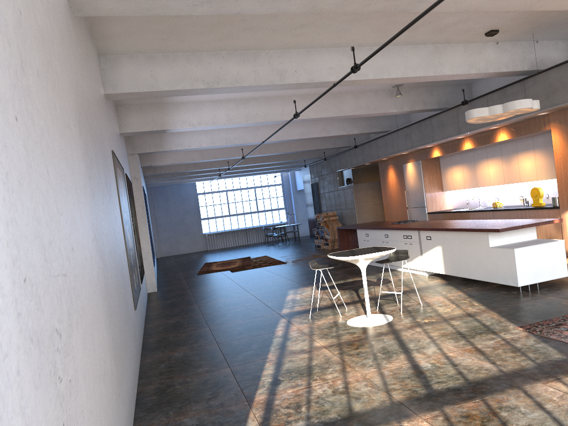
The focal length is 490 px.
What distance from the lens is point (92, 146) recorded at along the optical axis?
13.4 feet

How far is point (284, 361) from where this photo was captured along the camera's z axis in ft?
17.6

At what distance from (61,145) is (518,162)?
9753mm

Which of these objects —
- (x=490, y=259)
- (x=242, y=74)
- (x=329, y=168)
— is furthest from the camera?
(x=329, y=168)

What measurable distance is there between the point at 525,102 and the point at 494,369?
4458mm

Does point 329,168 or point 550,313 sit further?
point 329,168

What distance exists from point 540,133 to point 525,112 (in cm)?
200

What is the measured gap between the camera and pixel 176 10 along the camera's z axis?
4.23 meters

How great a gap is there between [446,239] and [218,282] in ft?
20.5

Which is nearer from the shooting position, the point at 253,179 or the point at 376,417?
the point at 376,417

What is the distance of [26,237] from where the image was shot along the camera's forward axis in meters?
1.63

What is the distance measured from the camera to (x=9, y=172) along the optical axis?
1.54m

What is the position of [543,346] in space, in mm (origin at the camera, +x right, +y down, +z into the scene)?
(2312, 1194, 4761)

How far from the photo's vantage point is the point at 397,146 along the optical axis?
43.0ft

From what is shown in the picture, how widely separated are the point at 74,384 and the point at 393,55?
22.9ft

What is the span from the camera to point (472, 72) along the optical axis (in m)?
8.15

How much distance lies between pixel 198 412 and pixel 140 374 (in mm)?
1639

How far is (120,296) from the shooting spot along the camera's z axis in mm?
4664

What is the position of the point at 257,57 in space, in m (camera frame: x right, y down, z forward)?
(-0.68, -2.40, 7.09)

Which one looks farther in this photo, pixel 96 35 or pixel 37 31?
pixel 96 35

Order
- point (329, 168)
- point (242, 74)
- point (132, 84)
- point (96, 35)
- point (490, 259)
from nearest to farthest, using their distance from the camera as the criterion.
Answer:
point (96, 35) → point (132, 84) → point (242, 74) → point (490, 259) → point (329, 168)

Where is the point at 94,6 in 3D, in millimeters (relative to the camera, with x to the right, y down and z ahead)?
(-1694, -1749, 3951)

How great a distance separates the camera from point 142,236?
12227 millimetres
